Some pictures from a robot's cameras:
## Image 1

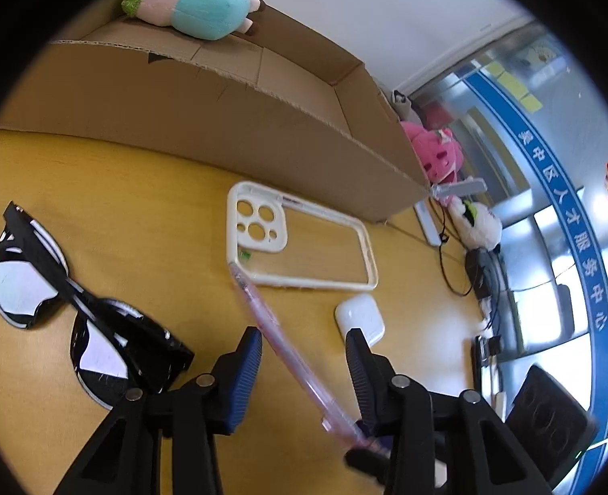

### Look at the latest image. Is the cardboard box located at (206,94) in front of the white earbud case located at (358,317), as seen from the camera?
yes

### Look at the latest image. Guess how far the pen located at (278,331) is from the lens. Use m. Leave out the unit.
0.142

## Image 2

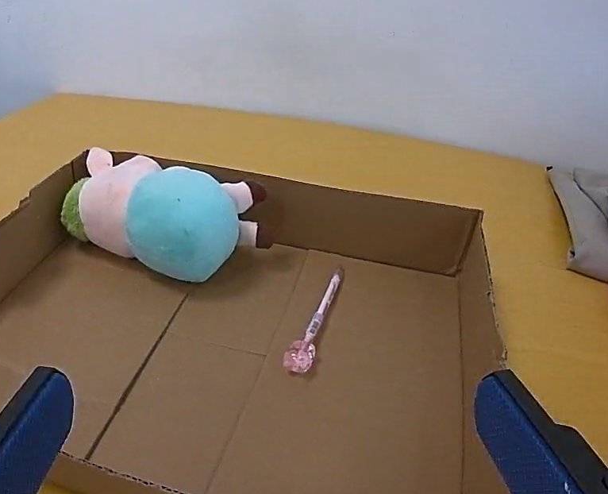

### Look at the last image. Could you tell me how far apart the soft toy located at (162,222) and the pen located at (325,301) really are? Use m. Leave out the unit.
0.166

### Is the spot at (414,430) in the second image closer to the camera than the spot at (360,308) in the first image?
no

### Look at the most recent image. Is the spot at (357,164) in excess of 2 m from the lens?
no

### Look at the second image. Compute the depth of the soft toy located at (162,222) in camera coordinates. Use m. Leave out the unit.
0.419

